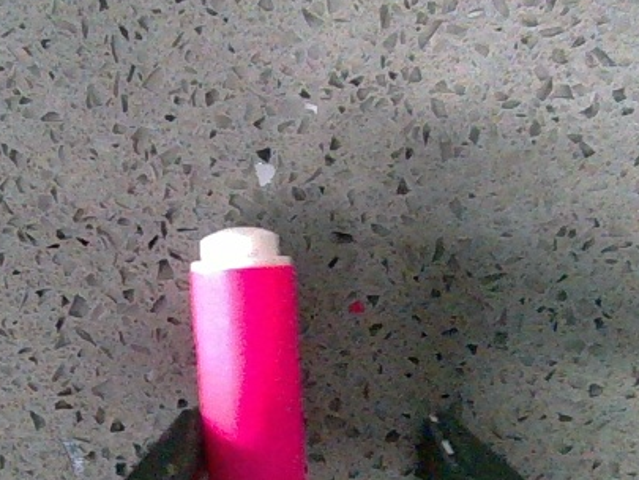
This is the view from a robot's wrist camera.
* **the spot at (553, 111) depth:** 10 centimetres
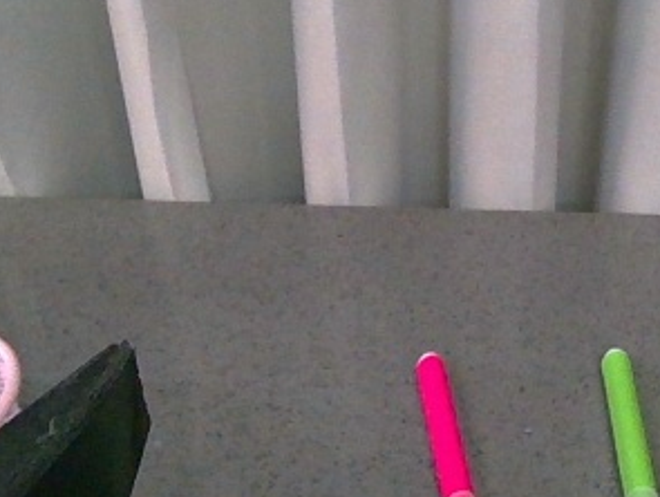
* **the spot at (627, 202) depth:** 65 centimetres
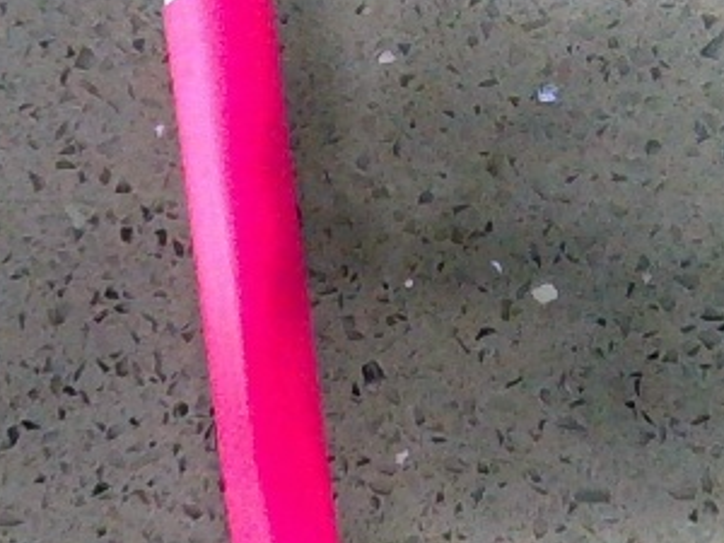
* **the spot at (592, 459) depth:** 14 centimetres
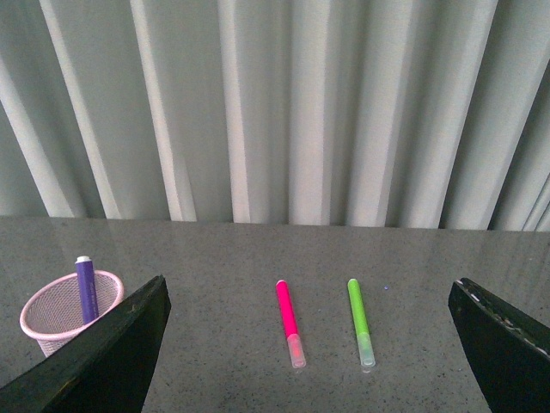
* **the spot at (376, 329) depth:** 43 centimetres
